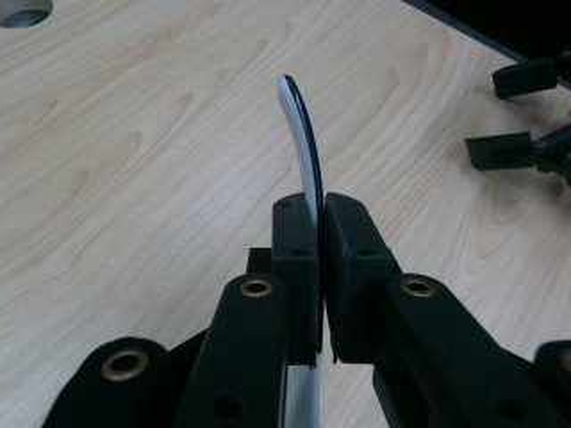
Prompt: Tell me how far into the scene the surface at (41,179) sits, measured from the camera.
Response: I'd estimate 23.6 centimetres.

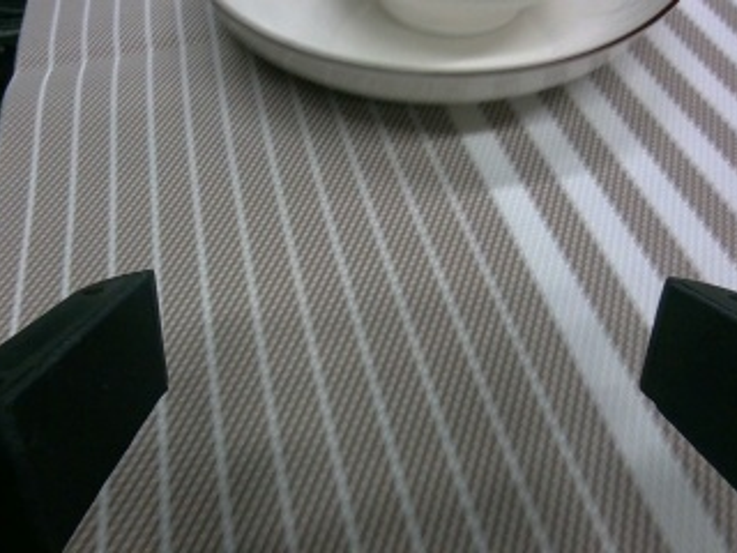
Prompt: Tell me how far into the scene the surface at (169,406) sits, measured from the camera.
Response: I'd estimate 12.0 centimetres.

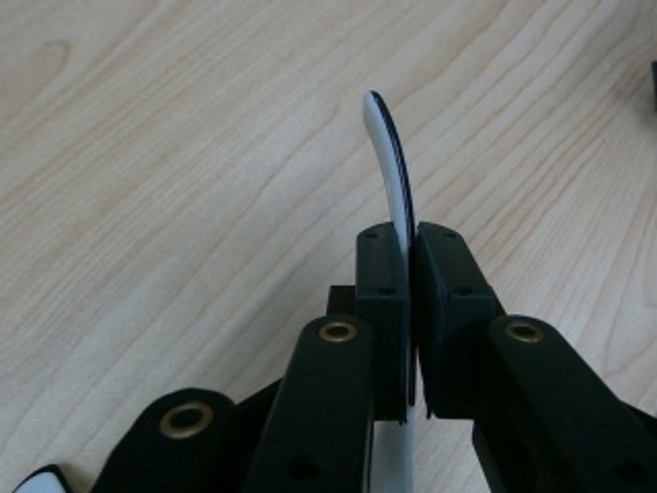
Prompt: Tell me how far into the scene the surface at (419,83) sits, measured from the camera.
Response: I'd estimate 17.4 centimetres.

